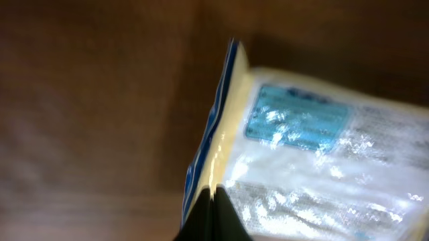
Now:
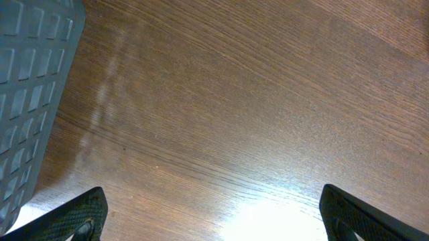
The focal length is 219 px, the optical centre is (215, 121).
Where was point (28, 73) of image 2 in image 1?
out of view
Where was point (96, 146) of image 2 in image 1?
out of view
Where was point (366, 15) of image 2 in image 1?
out of view
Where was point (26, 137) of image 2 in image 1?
out of view
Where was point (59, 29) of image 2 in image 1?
out of view
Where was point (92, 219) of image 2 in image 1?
on the gripper
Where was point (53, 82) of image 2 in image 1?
out of view
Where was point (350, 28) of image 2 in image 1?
out of view
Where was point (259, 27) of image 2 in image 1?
out of view
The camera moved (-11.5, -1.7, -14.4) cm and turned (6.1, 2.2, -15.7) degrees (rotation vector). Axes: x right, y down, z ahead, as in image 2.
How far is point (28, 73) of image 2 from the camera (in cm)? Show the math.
Same point in image 1: out of view, so can't triangulate
Depth by eye ≈ 18.0 cm
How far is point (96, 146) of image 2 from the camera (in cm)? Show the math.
Same point in image 1: out of view, so can't triangulate
Depth by eye ≈ 30.1 cm
